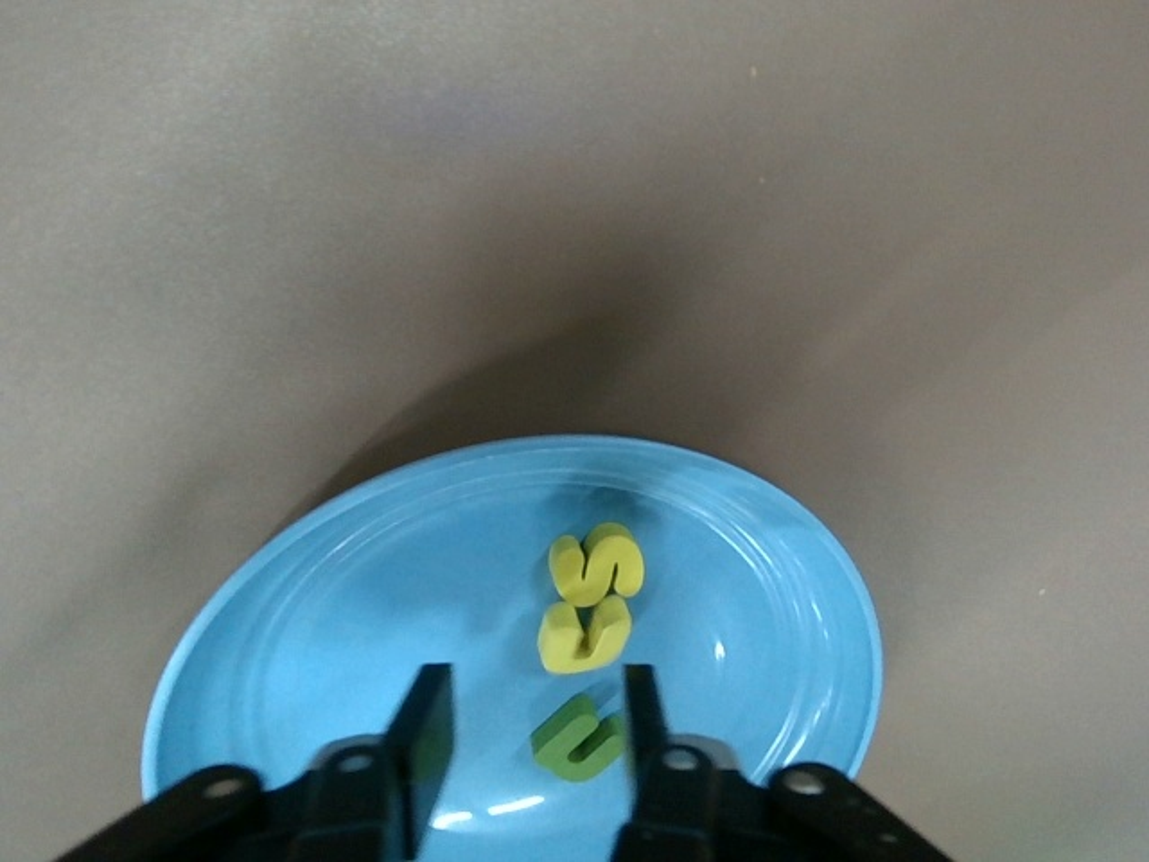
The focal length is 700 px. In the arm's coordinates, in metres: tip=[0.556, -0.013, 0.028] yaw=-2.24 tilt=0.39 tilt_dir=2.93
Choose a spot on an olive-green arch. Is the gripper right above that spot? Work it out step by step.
Olive-green arch: at (582, 737)
Where the gripper would land: (521, 618)
Gap right in the image ≈ 0.015 m
Gap up in the image ≈ -0.042 m
Image right, in the arm's axes = (cos(yaw), sin(yaw)) = (cos(-2.24), sin(-2.24)) = (-0.620, -0.784)
Image up, in the arm's axes = (-sin(yaw), cos(yaw)) = (0.784, -0.620)
Move = gap right · image right + gap up · image up = 0.015 · (-0.620, -0.784) + (-0.042) · (0.784, -0.620) = (-0.042, 0.014) m
New position = tip + move = (0.556, -0.013) + (-0.042, 0.014) = (0.514, 0.001) m
Length of the move = √((-0.042)² + 0.014²) = 0.044 m
Lined up (within 0.02 m)? 0.044 ≥ 0.02, so no
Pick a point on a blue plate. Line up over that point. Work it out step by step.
Blue plate: at (340, 611)
Where the gripper would land: (521, 618)
Gap right in the image ≈ -0.046 m
Gap up in the image ≈ 0.011 m
Image right, in the arm's axes = (cos(yaw), sin(yaw)) = (cos(-2.24), sin(-2.24)) = (-0.620, -0.784)
Image up, in the arm's axes = (-sin(yaw), cos(yaw)) = (0.784, -0.620)
Move = gap right · image right + gap up · image up = -0.046 · (-0.620, -0.784) + 0.011 · (0.784, -0.620) = (0.037, 0.029) m
New position = tip + move = (0.556, -0.013) + (0.037, 0.029) = (0.593, 0.016) m
Length of the move = √(0.037² + 0.029²) = 0.047 m
Lined up already (within 0.02 m)? 0.047 ≥ 0.02, so no
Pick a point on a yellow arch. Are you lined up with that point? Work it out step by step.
Yellow arch: at (591, 636)
Where the gripper would land: (521, 618)
Gap right in the image ≈ 0.018 m
Gap up in the image ≈ -0.002 m
Image right, in the arm's axes = (cos(yaw), sin(yaw)) = (cos(-2.24), sin(-2.24)) = (-0.620, -0.784)
Image up, in the arm's axes = (-sin(yaw), cos(yaw)) = (0.784, -0.620)
Move = gap right · image right + gap up · image up = 0.018 · (-0.620, -0.784) + (-0.002) · (0.784, -0.620) = (-0.013, -0.013) m
New position = tip + move = (0.556, -0.013) + (-0.013, -0.013) = (0.543, -0.026) m
Length of the move = √((-0.013)² + (-0.013)²) = 0.018 m
Lined up (within 0.02 m)? 0.018 < 0.02, so yes
